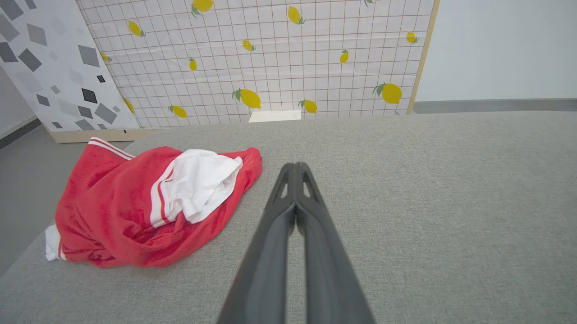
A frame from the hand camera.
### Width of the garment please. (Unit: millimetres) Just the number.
195

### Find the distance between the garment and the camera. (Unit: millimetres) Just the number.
209

